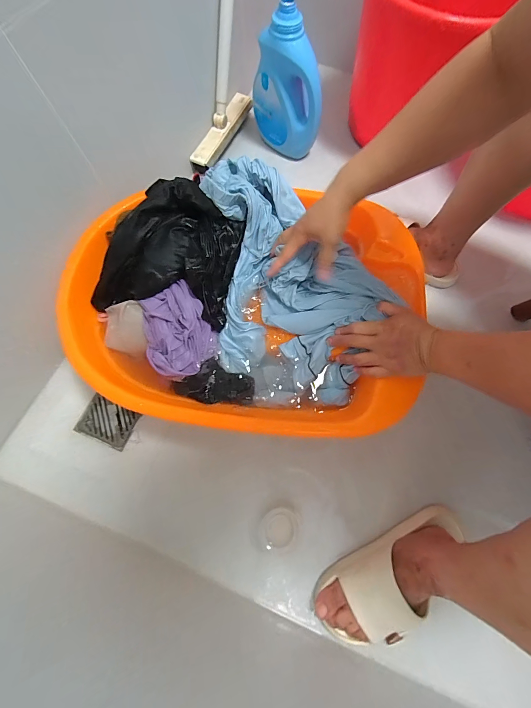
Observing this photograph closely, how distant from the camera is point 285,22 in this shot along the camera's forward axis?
479mm

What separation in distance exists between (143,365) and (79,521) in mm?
238

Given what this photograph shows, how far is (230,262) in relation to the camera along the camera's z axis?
515mm

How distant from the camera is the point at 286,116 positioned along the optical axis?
2.074ft

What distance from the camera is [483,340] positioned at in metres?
0.334

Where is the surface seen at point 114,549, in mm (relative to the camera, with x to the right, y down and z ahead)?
(-208, 264, 504)

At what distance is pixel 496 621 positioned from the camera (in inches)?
12.32

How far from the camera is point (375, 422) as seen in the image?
41.6cm

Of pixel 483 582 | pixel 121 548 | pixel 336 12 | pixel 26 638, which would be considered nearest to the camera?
pixel 483 582

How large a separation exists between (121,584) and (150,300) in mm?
382

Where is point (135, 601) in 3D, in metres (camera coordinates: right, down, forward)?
(-0.157, 0.296, 0.452)

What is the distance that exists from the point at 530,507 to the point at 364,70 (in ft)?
2.836

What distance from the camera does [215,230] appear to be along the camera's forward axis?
19.43 inches

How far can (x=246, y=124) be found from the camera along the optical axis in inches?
29.26

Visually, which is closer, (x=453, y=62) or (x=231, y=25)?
(x=453, y=62)

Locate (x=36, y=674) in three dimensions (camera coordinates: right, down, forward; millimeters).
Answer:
(-226, 312, 384)

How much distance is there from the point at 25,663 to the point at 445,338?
58.0cm

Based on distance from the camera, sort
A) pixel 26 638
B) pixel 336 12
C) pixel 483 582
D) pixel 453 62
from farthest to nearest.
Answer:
pixel 336 12
pixel 26 638
pixel 483 582
pixel 453 62

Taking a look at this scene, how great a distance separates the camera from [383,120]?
620 millimetres

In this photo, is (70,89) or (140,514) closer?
(140,514)

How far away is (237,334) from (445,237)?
411 mm

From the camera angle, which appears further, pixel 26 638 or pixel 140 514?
pixel 140 514

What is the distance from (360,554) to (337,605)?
0.222 feet
